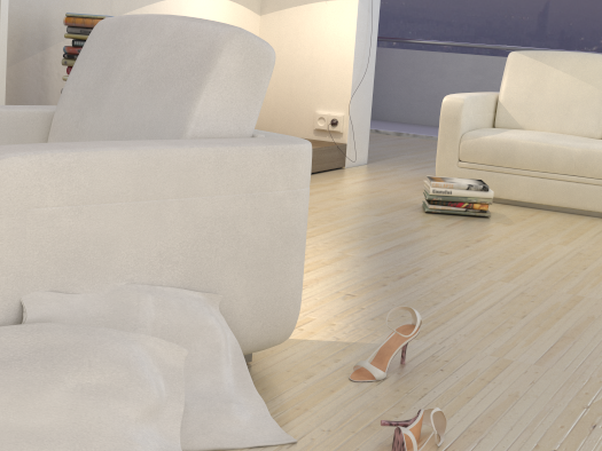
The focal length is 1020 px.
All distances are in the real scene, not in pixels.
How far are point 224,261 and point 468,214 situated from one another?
2925mm

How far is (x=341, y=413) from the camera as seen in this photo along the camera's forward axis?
90.6 inches

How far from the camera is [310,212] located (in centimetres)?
486

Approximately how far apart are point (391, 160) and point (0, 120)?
15.4 feet

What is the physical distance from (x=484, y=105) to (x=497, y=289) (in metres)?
2.53

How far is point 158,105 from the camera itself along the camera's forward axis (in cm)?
245

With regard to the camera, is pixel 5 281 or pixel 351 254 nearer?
pixel 5 281

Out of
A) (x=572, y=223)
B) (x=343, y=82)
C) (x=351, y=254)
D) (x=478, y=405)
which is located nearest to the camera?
(x=478, y=405)

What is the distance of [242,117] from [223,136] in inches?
2.9

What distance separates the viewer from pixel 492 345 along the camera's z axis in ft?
9.54

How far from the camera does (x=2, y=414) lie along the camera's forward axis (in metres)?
1.78

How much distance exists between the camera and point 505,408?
241 cm

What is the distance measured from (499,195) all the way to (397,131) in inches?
149

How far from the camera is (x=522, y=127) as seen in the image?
5979 mm

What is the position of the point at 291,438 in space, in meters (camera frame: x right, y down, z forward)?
(-0.02, 0.44, 2.13)

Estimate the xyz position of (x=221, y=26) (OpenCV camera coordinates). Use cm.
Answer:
(-19, -48, 243)

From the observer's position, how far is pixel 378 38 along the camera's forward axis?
10323mm

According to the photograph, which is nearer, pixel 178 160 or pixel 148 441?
pixel 148 441

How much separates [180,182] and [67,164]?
0.28m

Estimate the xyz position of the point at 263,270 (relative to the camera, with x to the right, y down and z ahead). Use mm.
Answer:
(-89, 106, 2404)

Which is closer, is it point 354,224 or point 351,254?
point 351,254

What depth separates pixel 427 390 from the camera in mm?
2488

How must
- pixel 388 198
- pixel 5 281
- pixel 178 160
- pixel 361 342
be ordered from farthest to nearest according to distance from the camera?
pixel 388 198, pixel 361 342, pixel 178 160, pixel 5 281
